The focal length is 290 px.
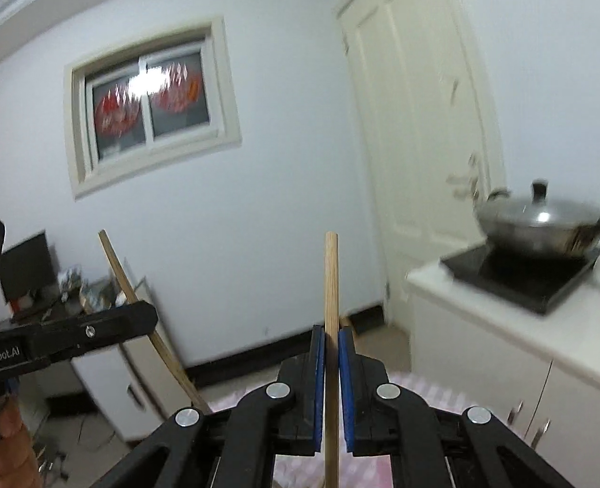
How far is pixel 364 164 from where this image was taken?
5.372 feet

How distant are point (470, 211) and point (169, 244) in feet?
4.74

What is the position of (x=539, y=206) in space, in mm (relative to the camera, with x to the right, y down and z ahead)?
(496, -89, 460)

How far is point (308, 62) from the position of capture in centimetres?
148.2

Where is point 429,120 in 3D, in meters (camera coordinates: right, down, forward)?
(0.507, -0.507, 1.025)

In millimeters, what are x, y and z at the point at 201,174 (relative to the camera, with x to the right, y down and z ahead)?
(-529, -369, 1473)

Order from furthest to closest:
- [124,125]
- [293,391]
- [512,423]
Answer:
[124,125]
[512,423]
[293,391]

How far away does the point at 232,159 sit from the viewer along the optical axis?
149.8cm

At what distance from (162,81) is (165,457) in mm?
1847

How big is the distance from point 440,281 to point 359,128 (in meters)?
1.25

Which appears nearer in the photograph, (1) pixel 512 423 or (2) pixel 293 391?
(2) pixel 293 391

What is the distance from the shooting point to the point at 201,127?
150.4 cm

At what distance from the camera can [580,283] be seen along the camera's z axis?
382 mm

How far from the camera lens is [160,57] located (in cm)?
134.8

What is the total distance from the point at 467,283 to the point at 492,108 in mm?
607

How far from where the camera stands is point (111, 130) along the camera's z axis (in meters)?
1.38

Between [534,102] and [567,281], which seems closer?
[567,281]

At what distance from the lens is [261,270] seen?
1.64m

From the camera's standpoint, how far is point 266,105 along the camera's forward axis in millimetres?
1483

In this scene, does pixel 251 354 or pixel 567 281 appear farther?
pixel 251 354

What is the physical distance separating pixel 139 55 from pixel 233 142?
0.89 meters

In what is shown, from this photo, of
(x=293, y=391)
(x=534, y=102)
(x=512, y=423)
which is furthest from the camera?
(x=534, y=102)

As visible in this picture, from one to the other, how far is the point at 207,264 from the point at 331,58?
1.40 metres
